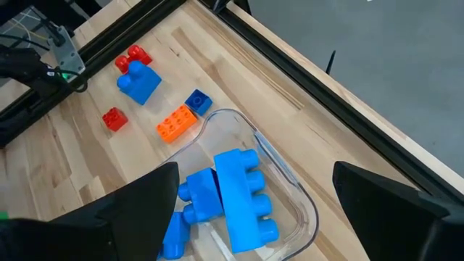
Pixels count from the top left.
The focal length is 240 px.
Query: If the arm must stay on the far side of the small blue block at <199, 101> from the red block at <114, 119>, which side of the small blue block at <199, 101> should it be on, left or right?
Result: Right
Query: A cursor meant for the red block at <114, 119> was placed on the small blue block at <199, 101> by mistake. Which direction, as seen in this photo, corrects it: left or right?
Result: Left
